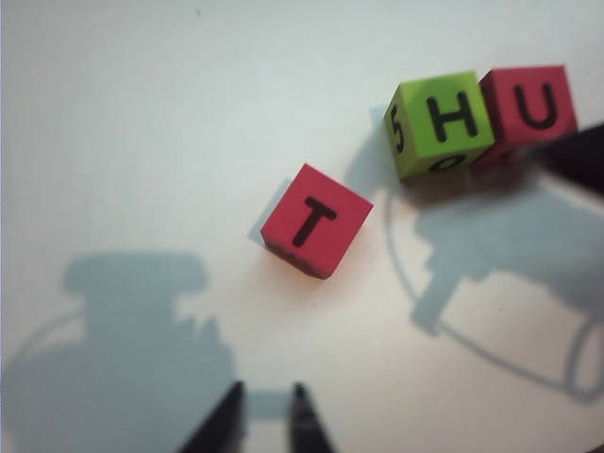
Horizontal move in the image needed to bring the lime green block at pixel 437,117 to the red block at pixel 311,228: left.
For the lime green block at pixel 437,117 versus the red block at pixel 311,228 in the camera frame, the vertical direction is up.
